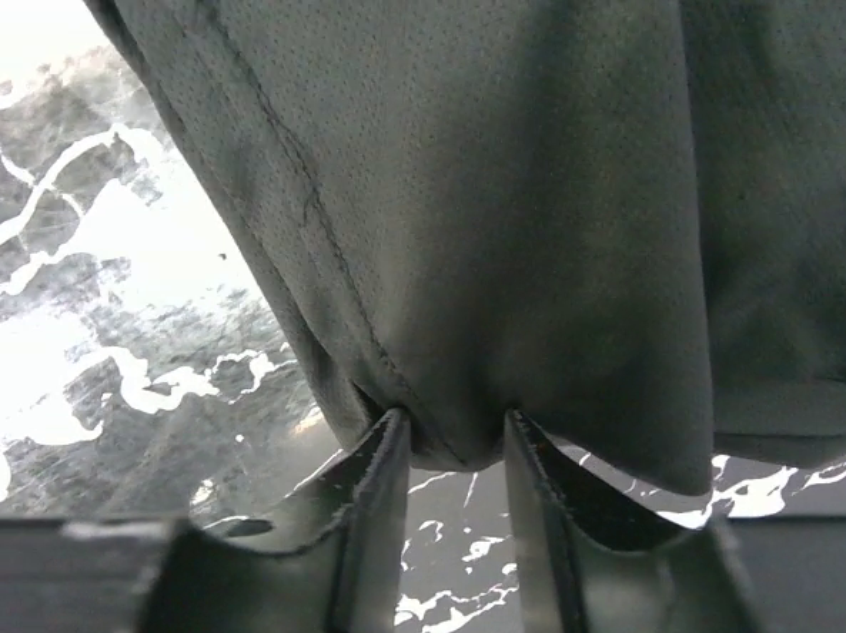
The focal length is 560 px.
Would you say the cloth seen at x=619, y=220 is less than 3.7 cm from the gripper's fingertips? no
